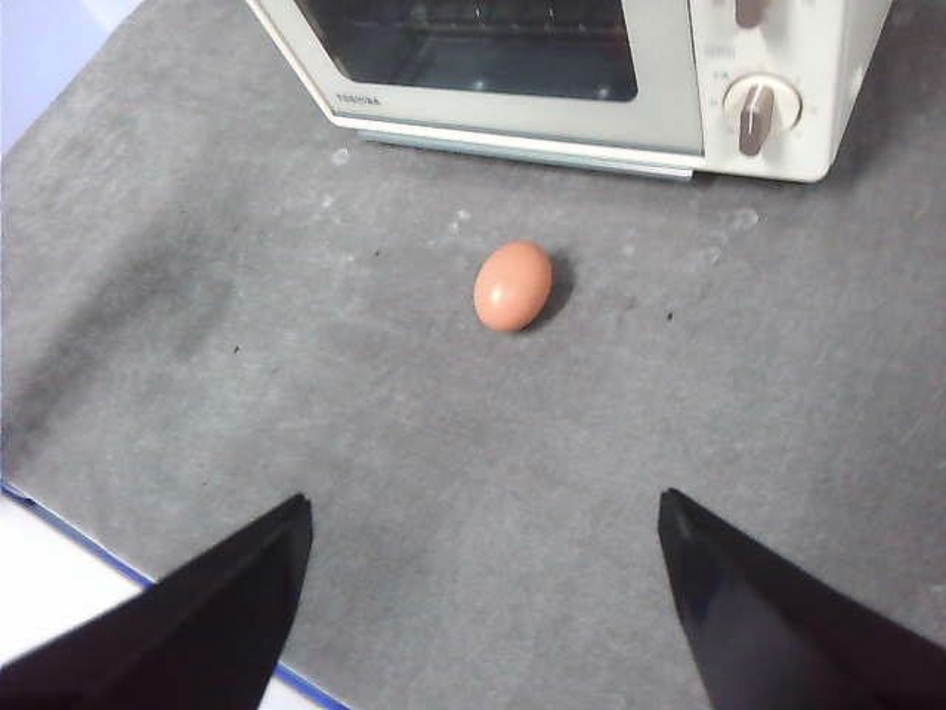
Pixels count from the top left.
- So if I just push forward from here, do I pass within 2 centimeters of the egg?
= no
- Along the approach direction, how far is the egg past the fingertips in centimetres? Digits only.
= 27.0
